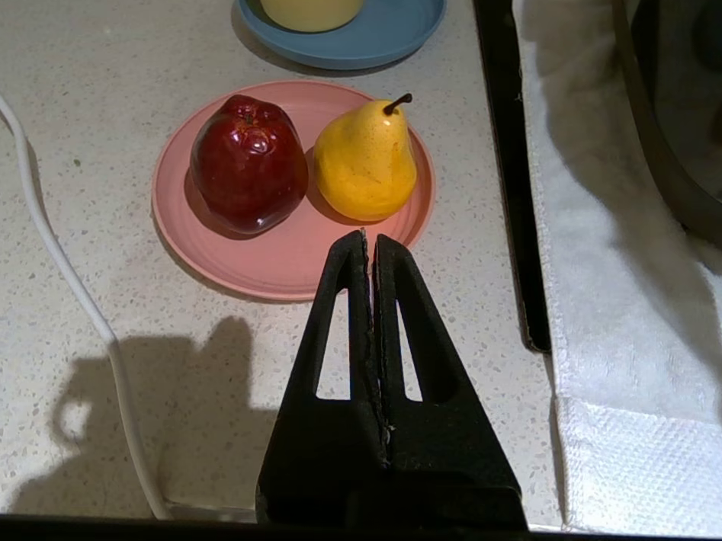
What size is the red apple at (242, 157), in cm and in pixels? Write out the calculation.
Physical span ≈ 7.5 cm
Edges: (206, 121), (293, 208)
Span in pixels = √((293 − 206)² + (208 − 121)²) = 123 px
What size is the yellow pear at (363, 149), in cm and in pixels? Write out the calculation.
Physical span ≈ 7.7 cm
Edges: (361, 107), (369, 221)
Span in pixels = √((369 − 361)² + (221 − 107)²) = 114 px
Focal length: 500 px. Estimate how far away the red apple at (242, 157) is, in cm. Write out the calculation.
Distance = focal length × physical span ÷ span in pixels = 500 × 7.5 ÷ 123 = 30.5 cm
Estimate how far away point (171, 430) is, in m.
0.292
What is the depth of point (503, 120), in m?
0.417
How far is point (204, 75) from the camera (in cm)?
44.3
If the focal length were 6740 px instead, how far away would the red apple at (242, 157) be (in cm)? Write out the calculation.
Distance = focal length × physical span ÷ span in pixels = 6740 × 7.5 ÷ 123 = 411.0 cm
